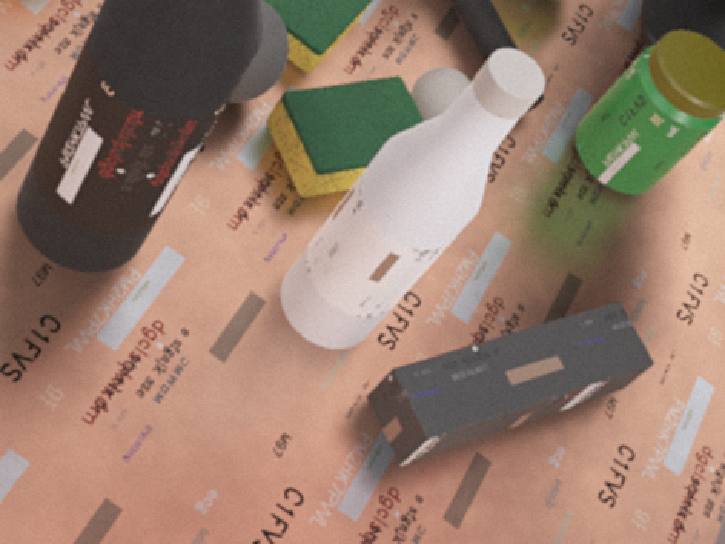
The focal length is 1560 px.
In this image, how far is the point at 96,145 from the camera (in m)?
0.773

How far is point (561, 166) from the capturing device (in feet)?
3.479

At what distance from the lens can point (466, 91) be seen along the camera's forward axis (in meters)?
0.759

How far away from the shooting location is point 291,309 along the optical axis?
898 millimetres

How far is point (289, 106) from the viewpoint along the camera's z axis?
943mm

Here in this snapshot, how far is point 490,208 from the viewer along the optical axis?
1.014 metres

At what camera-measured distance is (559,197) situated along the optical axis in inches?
41.14

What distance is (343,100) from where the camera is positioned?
963mm

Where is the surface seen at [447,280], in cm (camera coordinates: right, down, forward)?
(5.3, 0.5, 96.9)
